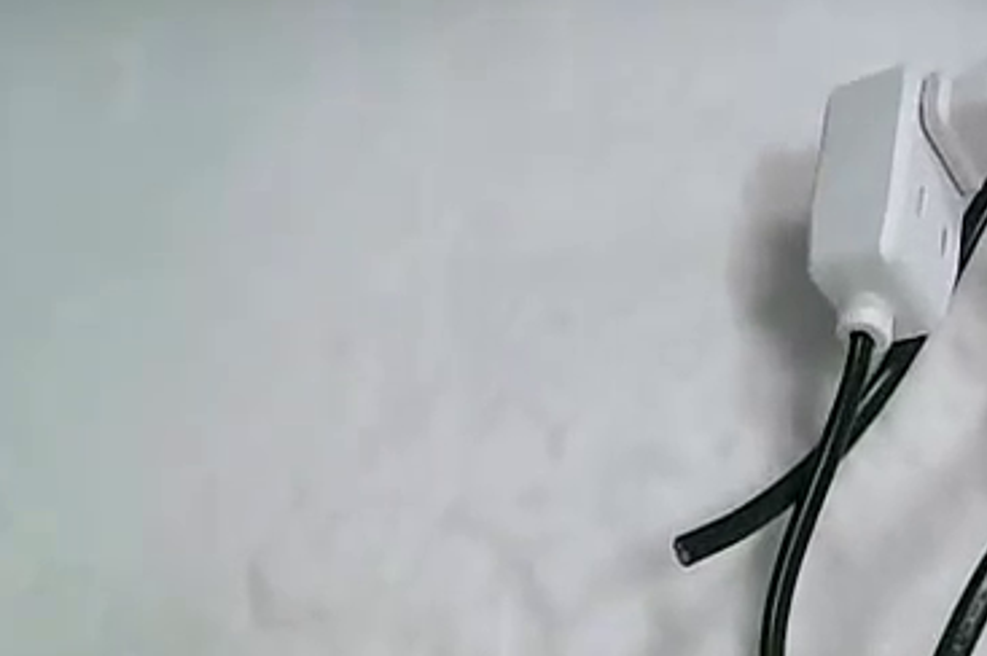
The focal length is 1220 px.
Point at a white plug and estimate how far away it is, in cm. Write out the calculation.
Position in the image: (883, 202)
Endpoints: (874, 339), (901, 69)
Size in pixels = √((901 - 874)² + (339 - 69)²) = 271 px
Real size ≈ 5.0 cm
Depth = focal length · real size / size in pixels = 1220 · 5.0 / 271 = 22.5 cm
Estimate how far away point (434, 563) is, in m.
0.222
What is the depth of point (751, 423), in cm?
22.2
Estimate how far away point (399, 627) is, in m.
0.218
